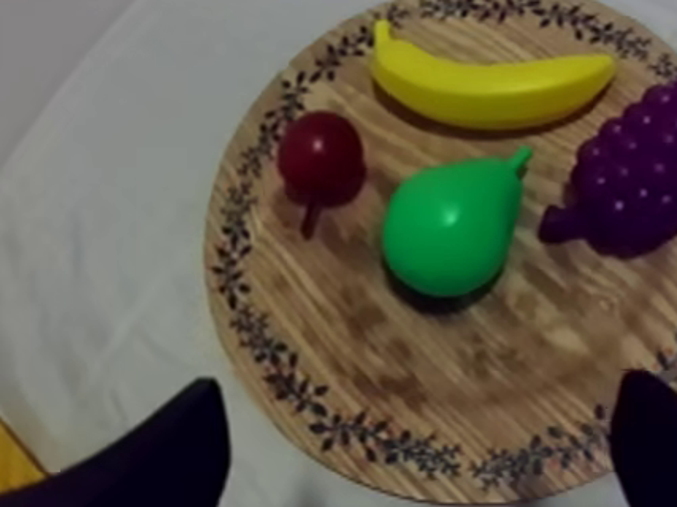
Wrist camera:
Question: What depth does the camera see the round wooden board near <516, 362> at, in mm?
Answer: 311 millimetres

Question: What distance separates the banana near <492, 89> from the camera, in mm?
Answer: 327 millimetres

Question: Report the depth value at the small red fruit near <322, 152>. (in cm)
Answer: 33.9 centimetres

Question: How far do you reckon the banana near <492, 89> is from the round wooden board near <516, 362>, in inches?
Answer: 5.9 inches

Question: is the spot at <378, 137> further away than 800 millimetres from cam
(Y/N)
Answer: N

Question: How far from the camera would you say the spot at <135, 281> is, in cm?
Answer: 40.8 centimetres

